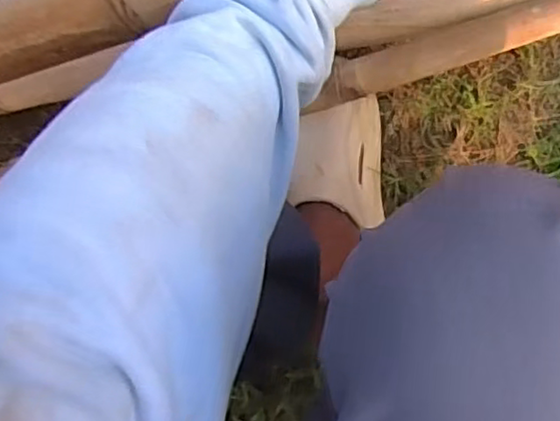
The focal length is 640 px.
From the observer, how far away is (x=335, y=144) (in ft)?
1.84

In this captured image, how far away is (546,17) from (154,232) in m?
0.38

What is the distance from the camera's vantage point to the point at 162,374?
0.27 metres

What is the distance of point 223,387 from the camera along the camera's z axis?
0.32m

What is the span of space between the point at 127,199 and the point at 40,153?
0.124ft

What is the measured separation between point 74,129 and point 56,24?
0.778 feet

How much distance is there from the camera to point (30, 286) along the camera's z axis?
0.24 metres

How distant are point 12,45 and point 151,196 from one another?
0.28 m

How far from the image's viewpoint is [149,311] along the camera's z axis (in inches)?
10.58

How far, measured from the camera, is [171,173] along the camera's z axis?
0.28 meters

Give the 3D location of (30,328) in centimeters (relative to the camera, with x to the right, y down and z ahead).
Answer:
(-7.6, 3.6, 22.9)

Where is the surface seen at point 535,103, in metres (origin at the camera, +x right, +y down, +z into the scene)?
(0.238, -0.100, 0.561)

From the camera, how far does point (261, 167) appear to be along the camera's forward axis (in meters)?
0.32

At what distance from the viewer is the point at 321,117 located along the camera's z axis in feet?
1.87

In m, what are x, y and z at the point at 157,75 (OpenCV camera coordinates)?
(-0.051, -0.060, 0.293)

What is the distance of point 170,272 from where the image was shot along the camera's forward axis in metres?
0.28
